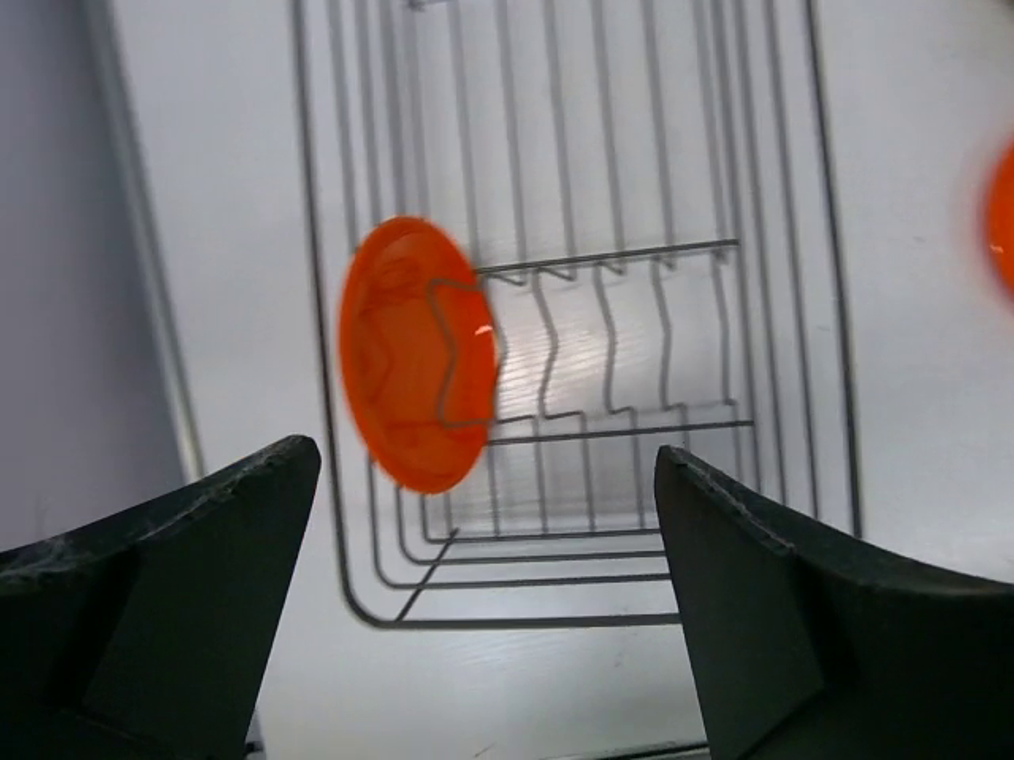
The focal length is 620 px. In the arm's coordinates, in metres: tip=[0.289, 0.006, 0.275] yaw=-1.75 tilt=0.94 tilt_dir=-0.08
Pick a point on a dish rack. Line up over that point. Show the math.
Dish rack: at (621, 157)
Going straight down, the gripper lands at: (554, 430)
Error right in the picture: about 0.044 m
Error up in the picture: about 0.177 m
Picture right, in the arm's axes = (cos(yaw), sin(yaw)) = (cos(-1.75), sin(-1.75)) = (-0.178, -0.984)
Picture up, in the arm's axes = (-sin(yaw), cos(yaw)) = (0.984, -0.178)
Move = error right * picture right + error up * picture up = 0.044 * (-0.178, -0.984) + 0.177 * (0.984, -0.178) = (0.166, -0.075) m
Goal = tip + move = (0.289, 0.006) + (0.166, -0.075) = (0.455, -0.069) m
Distance to move = sqrt(0.166^2 + (-0.075)^2) = 0.182 m
Lined up before moving (within 0.02 m)? 0.182 >= 0.02, so no
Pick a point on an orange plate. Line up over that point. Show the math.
Orange plate: at (1002, 190)
Going straight down, the gripper lands at: (554, 430)
Error right in the picture: about 0.265 m
Error up in the picture: about 0.143 m
Picture right, in the arm's axes = (cos(yaw), sin(yaw)) = (cos(-1.75), sin(-1.75)) = (-0.178, -0.984)
Picture up, in the arm's axes = (-sin(yaw), cos(yaw)) = (0.984, -0.178)
Move = error right * picture right + error up * picture up = 0.265 * (-0.178, -0.984) + 0.143 * (0.984, -0.178) = (0.094, -0.286) m
Goal = tip + move = (0.289, 0.006) + (0.094, -0.286) = (0.383, -0.280) m
Distance to move = sqrt(0.094^2 + (-0.286)^2) = 0.301 m
Lined up before moving (within 0.02 m)? 0.301 >= 0.02, so no
